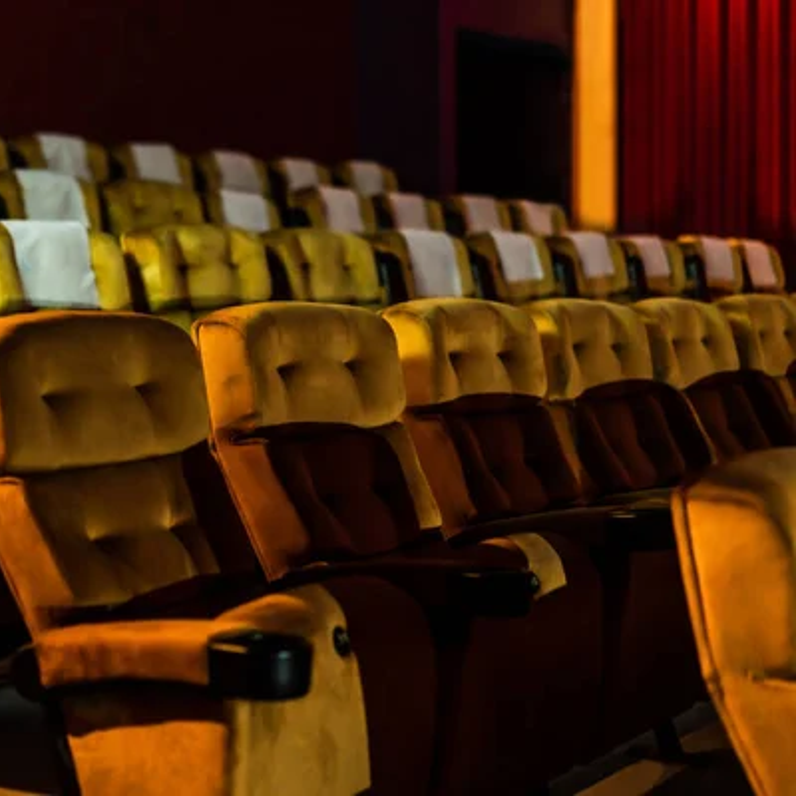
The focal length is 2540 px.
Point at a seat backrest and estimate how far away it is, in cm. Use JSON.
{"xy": [82, 454], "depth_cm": 464.7}
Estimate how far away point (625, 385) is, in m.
6.561
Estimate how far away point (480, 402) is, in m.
5.871
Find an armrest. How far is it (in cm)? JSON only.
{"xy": [168, 659], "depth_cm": 418.2}
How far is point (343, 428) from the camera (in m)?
5.264
